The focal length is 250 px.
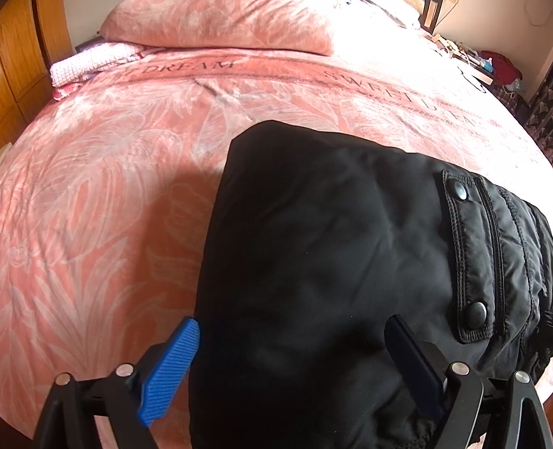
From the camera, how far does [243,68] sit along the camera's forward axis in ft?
1.321

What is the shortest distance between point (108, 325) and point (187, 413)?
9.6 cm

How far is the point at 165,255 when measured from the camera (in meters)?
0.197

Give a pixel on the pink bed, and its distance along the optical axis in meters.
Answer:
(89, 199), 0.223 meters

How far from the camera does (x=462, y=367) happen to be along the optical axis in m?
0.055

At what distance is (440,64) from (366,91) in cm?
70.8

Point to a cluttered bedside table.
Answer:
(491,65)

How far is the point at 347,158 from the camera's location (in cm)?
14.7

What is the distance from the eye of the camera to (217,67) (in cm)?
40.6

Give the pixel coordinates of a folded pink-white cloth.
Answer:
(89, 63)

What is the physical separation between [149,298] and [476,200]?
0.863ft

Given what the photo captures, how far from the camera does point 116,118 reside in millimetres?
312

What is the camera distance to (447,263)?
0.392 feet

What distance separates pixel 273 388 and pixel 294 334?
1.07 inches

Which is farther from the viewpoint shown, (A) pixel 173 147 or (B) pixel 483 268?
(A) pixel 173 147

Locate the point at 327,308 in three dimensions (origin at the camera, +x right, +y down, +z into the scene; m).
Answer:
(0.023, 0.038, 0.108)

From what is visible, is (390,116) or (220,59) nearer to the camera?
(390,116)

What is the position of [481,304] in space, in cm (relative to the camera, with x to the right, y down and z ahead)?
(12.1, 4.5, 10.5)

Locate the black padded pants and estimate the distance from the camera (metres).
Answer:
(333,280), 0.114 metres

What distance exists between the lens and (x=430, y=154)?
310mm

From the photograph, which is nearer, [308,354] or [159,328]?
[308,354]
